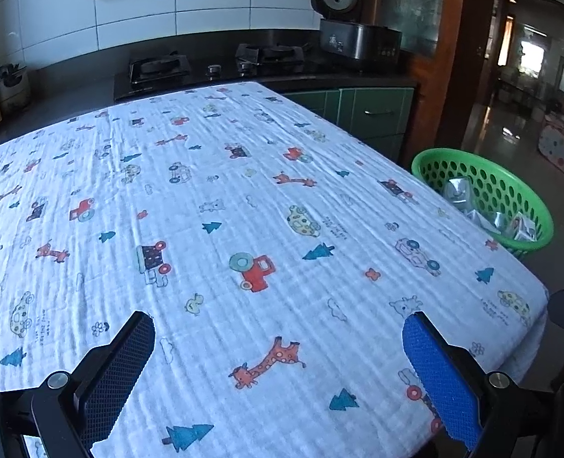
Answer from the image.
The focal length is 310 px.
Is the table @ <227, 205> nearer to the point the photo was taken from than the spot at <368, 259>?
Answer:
No
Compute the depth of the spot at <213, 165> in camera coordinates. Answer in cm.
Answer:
I'd say 38.8 centimetres.
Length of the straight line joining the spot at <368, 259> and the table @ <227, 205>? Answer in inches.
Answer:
Estimated: 6.1 inches.
